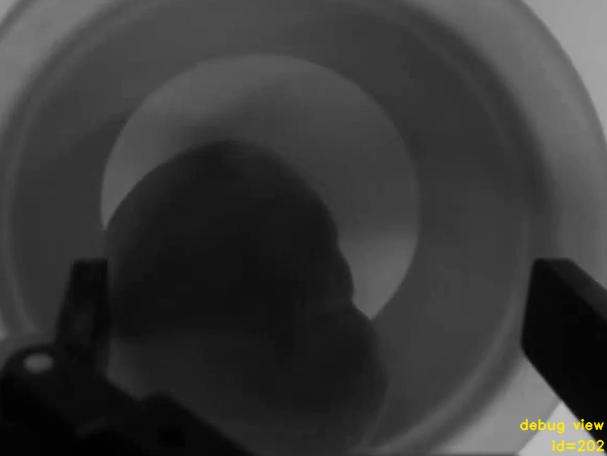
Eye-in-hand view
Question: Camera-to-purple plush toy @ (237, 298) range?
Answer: 6.3in

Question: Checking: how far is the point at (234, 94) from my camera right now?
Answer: 8.1in

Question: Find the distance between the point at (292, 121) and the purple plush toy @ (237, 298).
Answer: 2.6in

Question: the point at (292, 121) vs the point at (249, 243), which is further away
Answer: the point at (292, 121)

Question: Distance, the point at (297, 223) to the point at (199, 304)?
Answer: 1.2in

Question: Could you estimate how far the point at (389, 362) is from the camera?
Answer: 8.6in

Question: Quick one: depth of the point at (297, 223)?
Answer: 6.9in

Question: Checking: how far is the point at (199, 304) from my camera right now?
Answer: 6.3in

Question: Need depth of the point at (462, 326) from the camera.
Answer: 8.4in

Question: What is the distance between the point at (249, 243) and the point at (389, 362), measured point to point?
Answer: 2.8in

